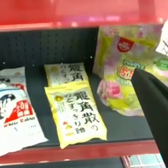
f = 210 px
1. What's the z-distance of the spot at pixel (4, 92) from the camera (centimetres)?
Around 49.6 cm
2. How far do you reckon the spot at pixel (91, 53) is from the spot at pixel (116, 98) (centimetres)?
Around 17.7 cm
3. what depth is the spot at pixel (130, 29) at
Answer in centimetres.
Around 58.7 cm
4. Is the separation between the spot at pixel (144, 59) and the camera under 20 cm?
No
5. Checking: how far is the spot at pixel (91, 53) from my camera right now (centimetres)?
Around 68.1 cm
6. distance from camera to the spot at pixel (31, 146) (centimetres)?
Around 47.9 cm
